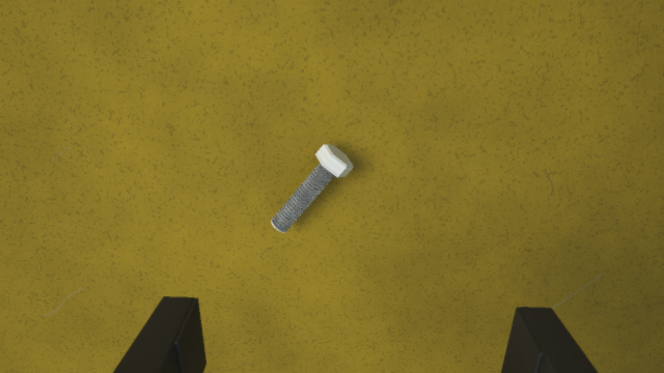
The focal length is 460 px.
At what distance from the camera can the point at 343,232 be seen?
0.193m

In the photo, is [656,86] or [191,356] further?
[656,86]

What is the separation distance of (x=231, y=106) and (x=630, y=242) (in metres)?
0.171

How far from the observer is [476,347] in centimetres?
21.6

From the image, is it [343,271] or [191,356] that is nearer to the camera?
[191,356]

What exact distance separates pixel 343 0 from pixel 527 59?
0.068m

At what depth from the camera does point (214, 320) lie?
212 mm

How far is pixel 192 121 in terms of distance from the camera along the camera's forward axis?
17.6 centimetres

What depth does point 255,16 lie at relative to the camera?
0.527ft

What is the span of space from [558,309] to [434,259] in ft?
0.206

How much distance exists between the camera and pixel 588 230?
0.627 feet

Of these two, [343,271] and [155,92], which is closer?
[155,92]

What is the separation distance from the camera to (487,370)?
0.221 metres

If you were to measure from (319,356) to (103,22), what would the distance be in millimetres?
166

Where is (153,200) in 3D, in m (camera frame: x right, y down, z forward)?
(-0.073, 0.006, 0.189)

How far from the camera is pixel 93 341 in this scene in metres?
0.217

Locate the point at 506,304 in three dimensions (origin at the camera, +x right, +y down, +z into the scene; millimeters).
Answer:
(77, 52, 206)
